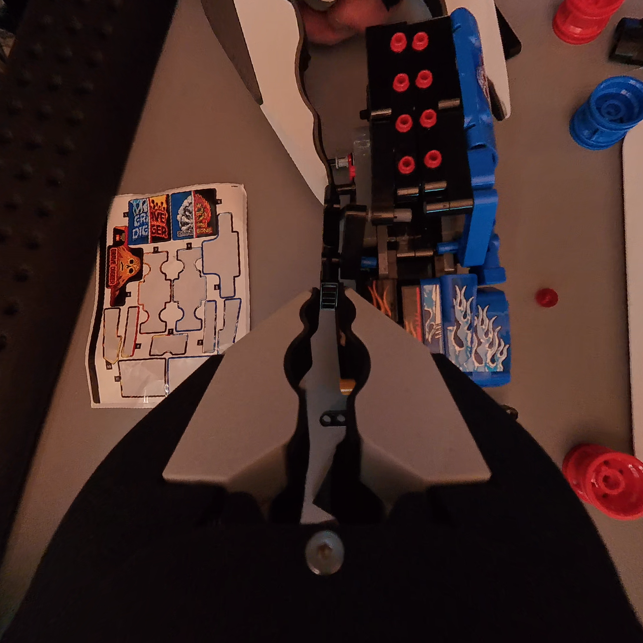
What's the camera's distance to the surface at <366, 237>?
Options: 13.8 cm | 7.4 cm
13.8 cm
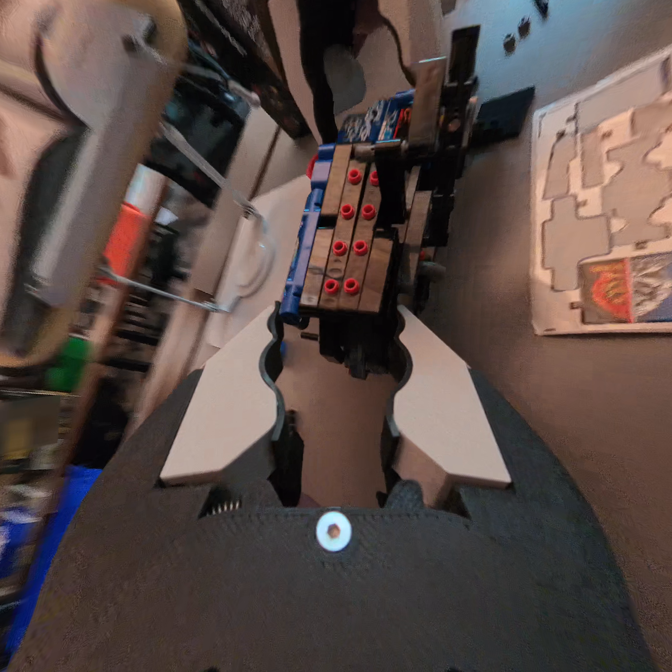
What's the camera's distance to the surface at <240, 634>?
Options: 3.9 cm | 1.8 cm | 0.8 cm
3.9 cm
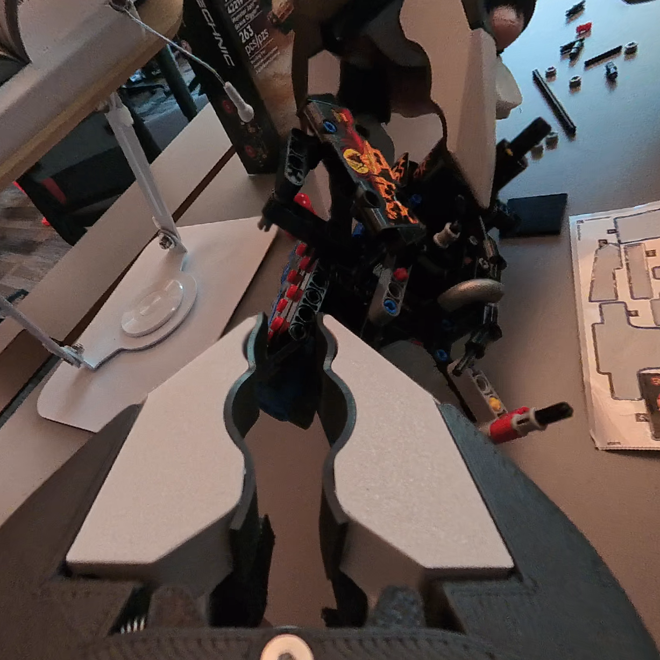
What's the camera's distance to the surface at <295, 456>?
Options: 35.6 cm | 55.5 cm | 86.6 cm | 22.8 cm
22.8 cm
